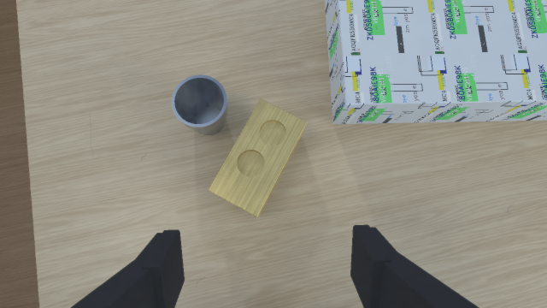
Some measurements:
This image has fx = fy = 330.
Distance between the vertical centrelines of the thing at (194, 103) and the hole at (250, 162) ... 7 cm
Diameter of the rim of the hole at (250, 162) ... 2 cm
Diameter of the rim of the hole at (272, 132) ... 2 cm
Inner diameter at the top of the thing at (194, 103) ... 4 cm
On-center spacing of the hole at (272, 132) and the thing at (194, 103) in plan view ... 7 cm
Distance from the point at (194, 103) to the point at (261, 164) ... 9 cm
